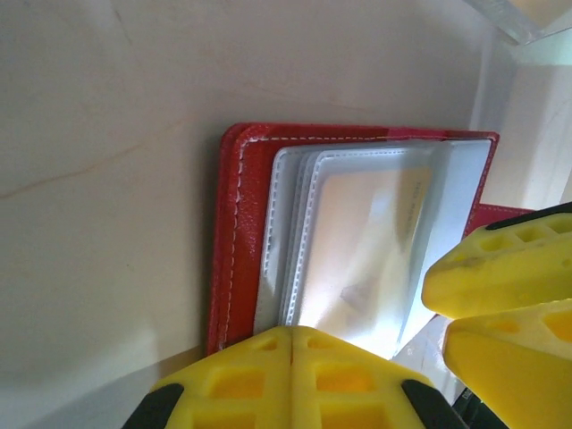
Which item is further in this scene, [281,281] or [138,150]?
[281,281]

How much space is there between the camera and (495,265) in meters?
0.117

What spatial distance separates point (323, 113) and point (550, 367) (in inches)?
3.05

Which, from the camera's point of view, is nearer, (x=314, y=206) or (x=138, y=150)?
(x=138, y=150)

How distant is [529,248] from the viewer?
114 mm

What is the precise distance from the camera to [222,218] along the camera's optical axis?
0.228 ft

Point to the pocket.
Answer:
(375, 242)

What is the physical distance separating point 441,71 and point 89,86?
12.2 centimetres

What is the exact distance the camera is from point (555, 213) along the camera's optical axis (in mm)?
128

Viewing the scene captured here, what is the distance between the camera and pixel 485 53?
156mm

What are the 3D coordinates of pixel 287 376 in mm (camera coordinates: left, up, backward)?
(0, -31, -66)

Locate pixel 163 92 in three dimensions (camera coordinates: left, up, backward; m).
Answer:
(0.021, 0.021, -0.061)

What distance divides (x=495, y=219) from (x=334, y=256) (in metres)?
0.144

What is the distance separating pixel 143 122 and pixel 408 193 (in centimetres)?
9.2

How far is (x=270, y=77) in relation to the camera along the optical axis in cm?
7.6

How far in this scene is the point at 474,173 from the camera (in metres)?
0.161

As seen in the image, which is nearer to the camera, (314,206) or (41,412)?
(41,412)

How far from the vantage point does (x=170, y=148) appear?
6.5 centimetres
